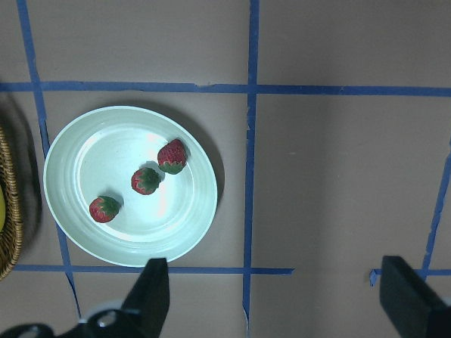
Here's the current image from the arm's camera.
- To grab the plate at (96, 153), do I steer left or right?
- With respect to the fingers, the plate at (96, 153) is located on the left.
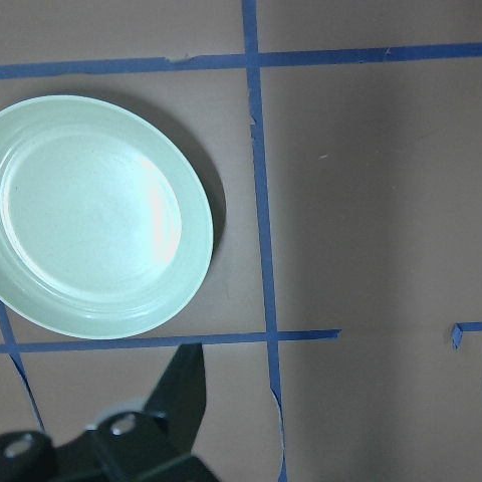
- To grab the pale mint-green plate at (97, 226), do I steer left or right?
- With respect to the fingers, the pale mint-green plate at (97, 226) is located on the left.
